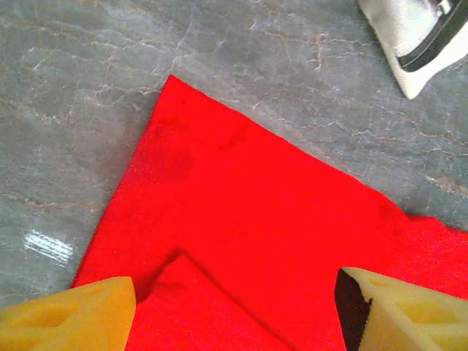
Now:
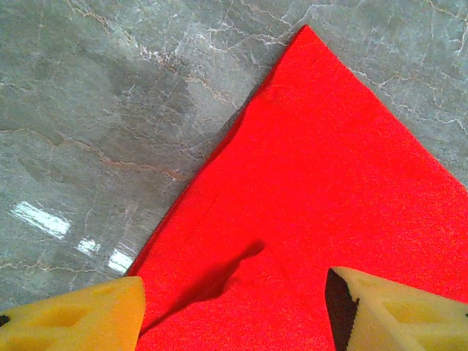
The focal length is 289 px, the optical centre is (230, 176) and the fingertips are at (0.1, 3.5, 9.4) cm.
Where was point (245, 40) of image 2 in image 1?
[125, 94]
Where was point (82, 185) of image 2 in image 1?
[16, 226]
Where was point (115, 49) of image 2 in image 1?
[21, 120]
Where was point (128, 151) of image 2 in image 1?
[48, 194]
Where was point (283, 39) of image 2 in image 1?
[158, 87]
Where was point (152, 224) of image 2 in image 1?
[81, 248]
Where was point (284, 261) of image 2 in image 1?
[202, 265]
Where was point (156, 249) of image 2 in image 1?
[87, 268]
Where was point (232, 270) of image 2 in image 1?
[157, 276]
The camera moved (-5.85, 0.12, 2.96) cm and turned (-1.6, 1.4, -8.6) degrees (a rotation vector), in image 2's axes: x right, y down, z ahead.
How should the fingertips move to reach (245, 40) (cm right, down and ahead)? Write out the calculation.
Match in image 1: (125, 94)
Lens distortion: small
Without the rotation = (125, 94) rotated by (1.6, -1.4, 8.6) degrees = (130, 69)
Parallax in x = 130 − 245 = -115 px
Pixels from centre = 130 − 230 = -100 px
Depth = (focal length × move right − pixels from centre × move ahead) / parallax = (289 × (-5.85) − (-100) × 2.96) / (-115) = (-1690.65 − (-296)) / (-115) = -1394.65 / (-115) = 12.1 cm
Right of the camera = (x − centre x) × depth / focal length = (245 − 230) × 12.1 / 289 = 0.6 cm
Down from the camera = (y − centre y) × depth / focal length = (40 − 176) × 12.1 / 289 = -5.7 cm
From the fingertips = (right, down, depth) − fingertips = (0.6, -5.7, 12.1) − (0.1, 3.5, 9.4) = (0.5, -9.2, 2.7) cm
Would the fingertips close on that exact spot? no
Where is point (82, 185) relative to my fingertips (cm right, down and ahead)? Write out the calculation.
Match in image 1: (16, 226)
Lens distortion: small
Without the rotation = (16, 226) rotated by (1.6, -1.4, 8.6) degrees = (1, 185)
Parallax in x = 1 − 82 = -81 px
Pixels from centre = 1 − 230 = -229 px
Depth = (focal length × move right − pixels from centre × move ahead) / parallax = (289 × (-5.85) − (-229) × 2.96) / (-81) = (-1690.65 − (-677.84)) / (-81) = -1012.81 / (-81) = 12.5 cm
Right of the camera = (x − centre x) × depth / focal length = (82 − 230) × 12.5 / 289 = -6.4 cm
Down from the camera = (y − centre y) × depth / focal length = (185 − 176) × 12.5 / 289 = 0.4 cm
From the fingertips = (right, down, depth) − fingertips = (-6.4, 0.4, 12.5) − (0.1, 3.5, 9.4) = (-6.5, -3.1, 3.1) cm
Would the fingertips close on that exact spot? no
